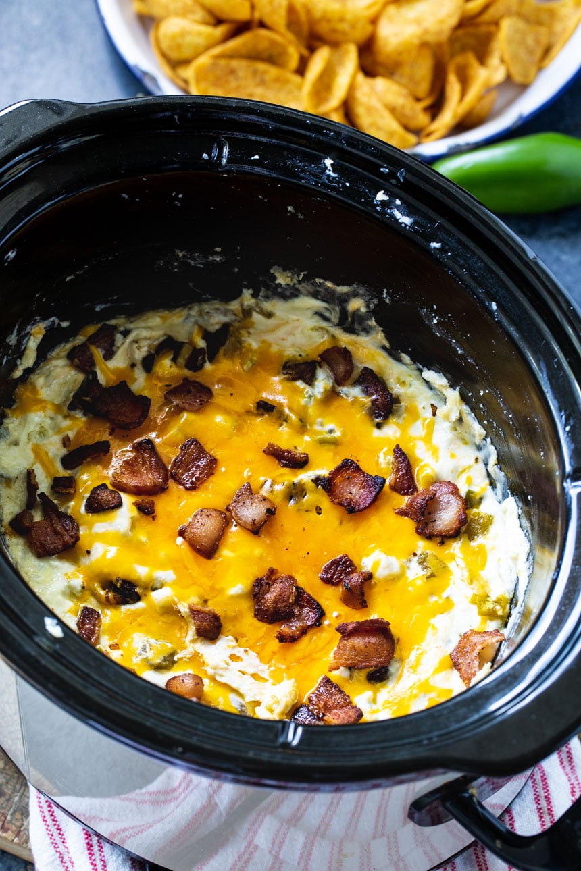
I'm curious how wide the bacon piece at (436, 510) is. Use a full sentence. A grasp on the bacon piece at (436, 510) requires a jaw opening of about 2.4 centimetres.
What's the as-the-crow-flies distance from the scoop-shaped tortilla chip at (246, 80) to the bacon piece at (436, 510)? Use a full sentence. Measured in 3D, the distance from the scoop-shaped tortilla chip at (246, 80) to the bacon piece at (436, 510) is 23.0 centimetres.
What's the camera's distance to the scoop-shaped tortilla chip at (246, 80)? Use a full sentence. The distance from the camera to the scoop-shaped tortilla chip at (246, 80) comes out to 59.4 centimetres.
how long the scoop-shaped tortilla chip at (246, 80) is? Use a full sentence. Judging from the image, the scoop-shaped tortilla chip at (246, 80) is about 4.9 centimetres long.
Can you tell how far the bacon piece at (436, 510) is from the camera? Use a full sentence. In this image, the depth of the bacon piece at (436, 510) is roughly 47.1 centimetres.
